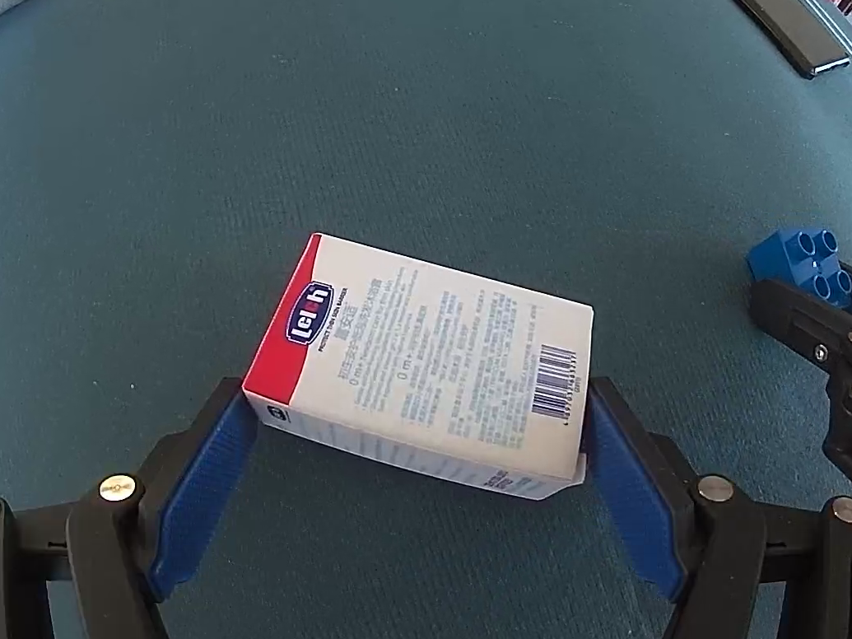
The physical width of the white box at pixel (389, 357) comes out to 4.8 cm.
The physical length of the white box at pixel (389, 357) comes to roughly 7.3 cm.
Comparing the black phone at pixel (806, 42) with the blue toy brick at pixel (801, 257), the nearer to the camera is the blue toy brick.
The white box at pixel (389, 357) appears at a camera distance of 10.9 cm.
